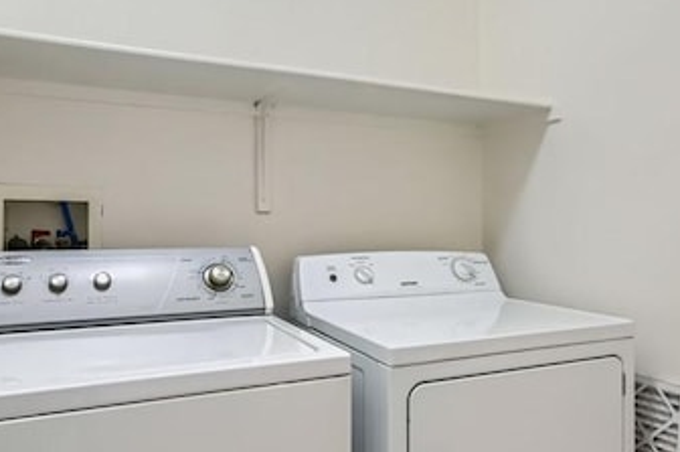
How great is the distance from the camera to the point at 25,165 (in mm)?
1633

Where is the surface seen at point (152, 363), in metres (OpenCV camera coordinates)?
(-0.36, 0.27, 1.11)

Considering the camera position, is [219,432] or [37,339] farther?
[37,339]

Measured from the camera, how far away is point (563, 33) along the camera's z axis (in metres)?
1.80

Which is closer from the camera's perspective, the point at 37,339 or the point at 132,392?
the point at 132,392

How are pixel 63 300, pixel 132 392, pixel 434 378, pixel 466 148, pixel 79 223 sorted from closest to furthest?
pixel 132 392 < pixel 434 378 < pixel 63 300 < pixel 79 223 < pixel 466 148

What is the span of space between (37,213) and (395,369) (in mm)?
1148

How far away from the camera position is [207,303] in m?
1.54

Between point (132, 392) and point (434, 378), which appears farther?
point (434, 378)

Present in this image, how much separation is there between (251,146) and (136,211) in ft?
1.35

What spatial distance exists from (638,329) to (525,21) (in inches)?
44.7

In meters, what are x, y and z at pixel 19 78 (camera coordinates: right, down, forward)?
(-0.88, -0.41, 1.62)

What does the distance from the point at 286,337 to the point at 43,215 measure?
2.76 ft

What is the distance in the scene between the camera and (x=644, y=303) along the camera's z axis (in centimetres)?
152

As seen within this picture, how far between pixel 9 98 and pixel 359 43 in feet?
3.63

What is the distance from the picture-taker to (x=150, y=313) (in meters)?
1.48

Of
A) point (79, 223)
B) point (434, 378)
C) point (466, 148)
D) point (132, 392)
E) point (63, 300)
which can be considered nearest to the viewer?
point (132, 392)

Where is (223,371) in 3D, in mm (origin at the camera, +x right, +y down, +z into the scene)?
(-205, 262, 1031)

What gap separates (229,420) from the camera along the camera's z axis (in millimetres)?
1027

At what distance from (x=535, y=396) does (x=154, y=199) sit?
1.22 m

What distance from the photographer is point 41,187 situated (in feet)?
5.38

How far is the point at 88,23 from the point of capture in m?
1.69

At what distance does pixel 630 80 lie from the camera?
156 centimetres
